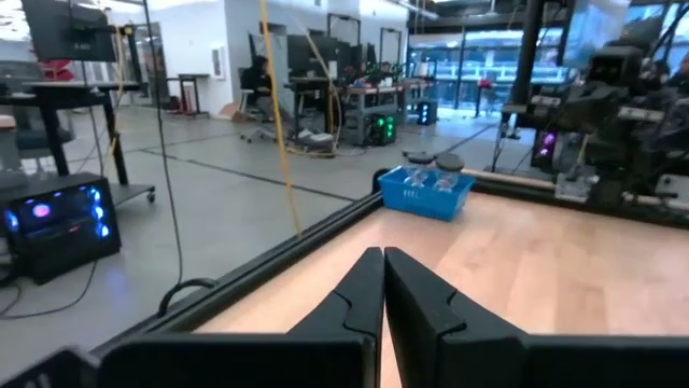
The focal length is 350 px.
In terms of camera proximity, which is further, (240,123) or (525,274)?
(240,123)

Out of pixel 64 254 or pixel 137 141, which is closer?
pixel 64 254

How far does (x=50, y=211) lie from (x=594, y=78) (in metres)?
2.358

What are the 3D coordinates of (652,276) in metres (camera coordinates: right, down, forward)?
(0.392, 0.101, 0.443)

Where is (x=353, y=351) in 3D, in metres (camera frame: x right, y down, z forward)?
(0.001, 0.015, 0.035)

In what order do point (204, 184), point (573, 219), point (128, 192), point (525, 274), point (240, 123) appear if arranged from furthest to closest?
point (240, 123) > point (204, 184) > point (128, 192) > point (573, 219) > point (525, 274)

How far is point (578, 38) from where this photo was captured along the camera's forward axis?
3.023ft

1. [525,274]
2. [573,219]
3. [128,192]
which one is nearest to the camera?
[525,274]

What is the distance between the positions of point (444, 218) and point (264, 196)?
2.517 m

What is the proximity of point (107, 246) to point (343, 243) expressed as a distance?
211.6 centimetres

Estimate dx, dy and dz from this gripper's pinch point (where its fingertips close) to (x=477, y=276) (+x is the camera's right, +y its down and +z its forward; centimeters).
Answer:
(15.5, 8.1, 33.2)

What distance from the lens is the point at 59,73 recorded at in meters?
2.338

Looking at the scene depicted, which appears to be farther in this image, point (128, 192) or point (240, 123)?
point (240, 123)

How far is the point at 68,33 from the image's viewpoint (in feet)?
7.117

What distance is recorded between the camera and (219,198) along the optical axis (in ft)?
9.578

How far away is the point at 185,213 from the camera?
260.8 centimetres

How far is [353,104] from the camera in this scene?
478.1 cm

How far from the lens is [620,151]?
0.592m

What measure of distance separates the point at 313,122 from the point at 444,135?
5.985ft

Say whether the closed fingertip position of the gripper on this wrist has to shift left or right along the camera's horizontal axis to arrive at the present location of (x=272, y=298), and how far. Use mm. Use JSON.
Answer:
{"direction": "left", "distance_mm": 94}

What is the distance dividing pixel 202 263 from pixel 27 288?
0.830m

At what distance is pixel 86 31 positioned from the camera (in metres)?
2.266

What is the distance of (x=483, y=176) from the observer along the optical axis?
2.627 ft

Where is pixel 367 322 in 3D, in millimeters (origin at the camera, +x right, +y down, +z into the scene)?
(4, 22, 62)

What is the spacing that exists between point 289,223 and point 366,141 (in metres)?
2.580

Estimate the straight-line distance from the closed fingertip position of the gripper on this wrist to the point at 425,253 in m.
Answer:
0.403

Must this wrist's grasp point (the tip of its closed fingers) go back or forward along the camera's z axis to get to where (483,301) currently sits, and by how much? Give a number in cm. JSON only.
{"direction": "forward", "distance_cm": 28.4}
